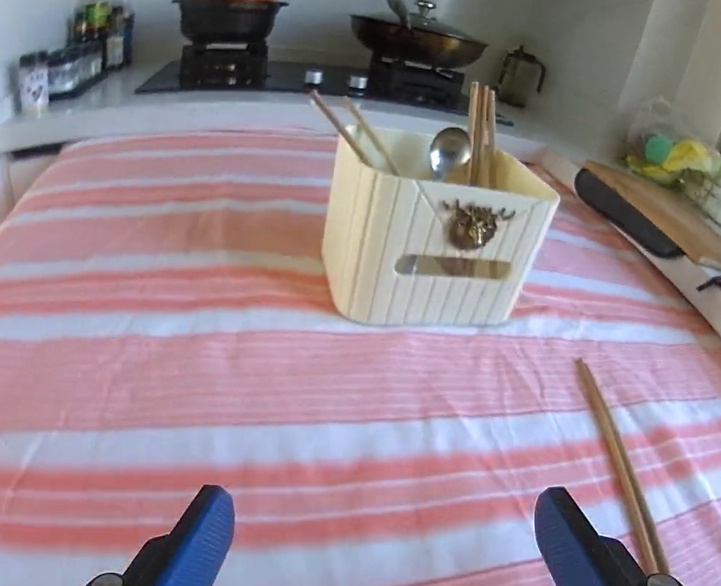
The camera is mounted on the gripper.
1. Is pixel 694,296 or is the pink-and-white striped cloth at pixel 164,363 the farther one from the camera? Answer in a sentence. If it isn't there, say "unknown".
Of pixel 694,296 and the pink-and-white striped cloth at pixel 164,363, the camera is farther from pixel 694,296.
2. Locate a cream ribbed utensil box with one point. If it isn't there, say "unknown".
437,238
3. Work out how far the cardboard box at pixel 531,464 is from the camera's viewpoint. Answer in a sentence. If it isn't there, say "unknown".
unknown
